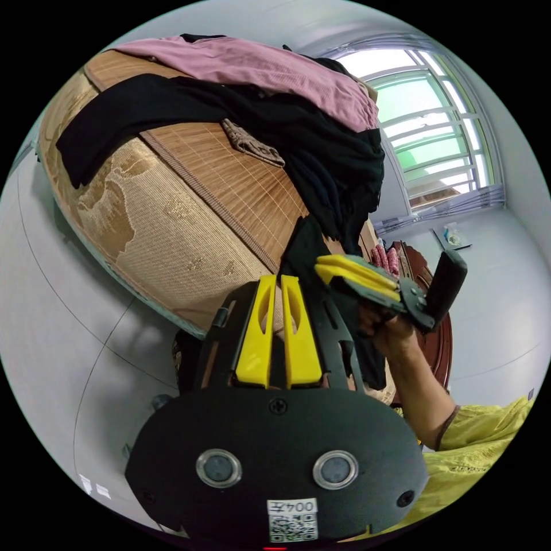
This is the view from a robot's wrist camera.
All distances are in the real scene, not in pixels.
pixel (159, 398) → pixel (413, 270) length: 369 centimeters
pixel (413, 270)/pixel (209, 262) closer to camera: pixel (209, 262)
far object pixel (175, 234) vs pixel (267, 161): pixel (267, 161)
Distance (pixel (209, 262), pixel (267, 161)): 35 centimeters
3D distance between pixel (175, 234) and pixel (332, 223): 54 centimeters
